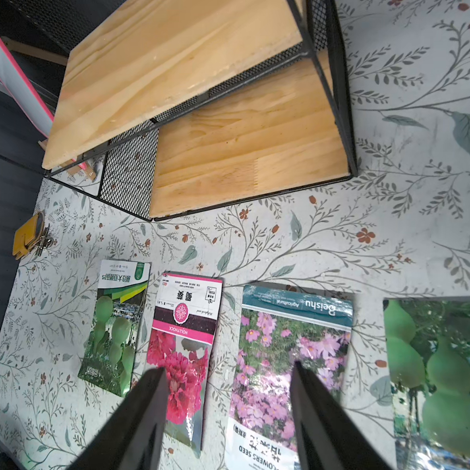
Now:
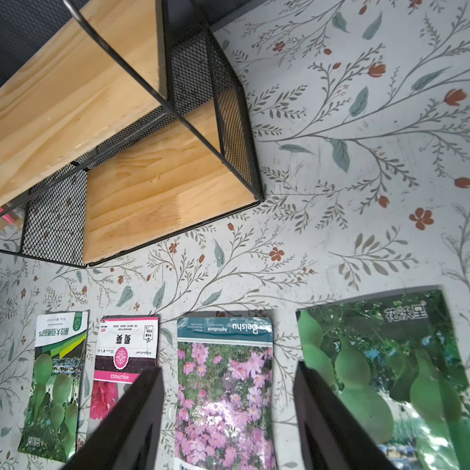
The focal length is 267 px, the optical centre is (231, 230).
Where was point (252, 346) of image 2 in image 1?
[326, 327]
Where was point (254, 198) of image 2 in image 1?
[347, 172]
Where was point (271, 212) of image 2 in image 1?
[364, 189]
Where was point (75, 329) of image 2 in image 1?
[136, 279]
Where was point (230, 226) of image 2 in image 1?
[312, 199]
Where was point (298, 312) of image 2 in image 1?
[385, 301]
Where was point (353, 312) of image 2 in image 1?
[459, 312]
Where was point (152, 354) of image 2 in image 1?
[213, 316]
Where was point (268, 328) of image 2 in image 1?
[348, 312]
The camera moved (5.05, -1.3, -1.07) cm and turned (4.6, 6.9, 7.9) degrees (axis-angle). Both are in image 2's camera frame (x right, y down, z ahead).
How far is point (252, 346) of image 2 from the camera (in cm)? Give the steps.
Match in image 1: (326, 327)
Lens distortion: small, but non-square pixels can throw off triangulation
Depth by eye: about 26.2 cm
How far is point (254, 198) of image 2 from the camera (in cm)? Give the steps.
Match in image 1: (347, 172)
Lens distortion: small
Without the rotation = (347, 172) rotated by (-4.6, -6.9, -7.9) degrees = (302, 184)
Disparity in x = 302 - 254 = 48 px
Pixels from centre = 302 - 231 = 71 px
Depth = (focal length * move right - pixels from centre * move ahead) / disparity = (267 * 5.05 - 71 * (-1.07)) / 48 = (1348.35 - (-75.97)) / 48 = 1424.32 / 48 = 29.7 cm
